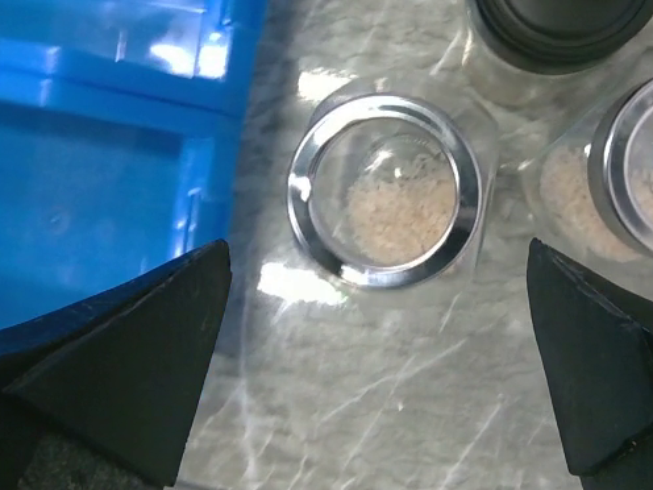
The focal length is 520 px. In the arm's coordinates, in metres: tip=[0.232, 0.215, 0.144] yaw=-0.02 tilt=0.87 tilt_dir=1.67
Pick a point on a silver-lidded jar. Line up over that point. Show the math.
Silver-lidded jar: at (383, 189)
Going straight down, the gripper lands at: (420, 222)
Error right in the image ≈ -0.020 m
Error up in the image ≈ 0.018 m
Image right, in the arm's axes = (cos(yaw), sin(yaw)) = (cos(-0.02), sin(-0.02)) = (1.000, -0.020)
Image up, in the arm's axes = (-sin(yaw), cos(yaw)) = (0.020, 1.000)
Move = error right × image right + error up × image up = -0.020 × (1.000, -0.020) + 0.018 × (0.020, 1.000) = (-0.020, 0.018) m
New position = tip + move = (0.232, 0.215) + (-0.020, 0.018) = (0.212, 0.233) m
Length of the move = √((-0.020)² + 0.018²) = 0.027 m
Lined up to begin with (within 0.02 m)? 0.027 ≥ 0.02, so no
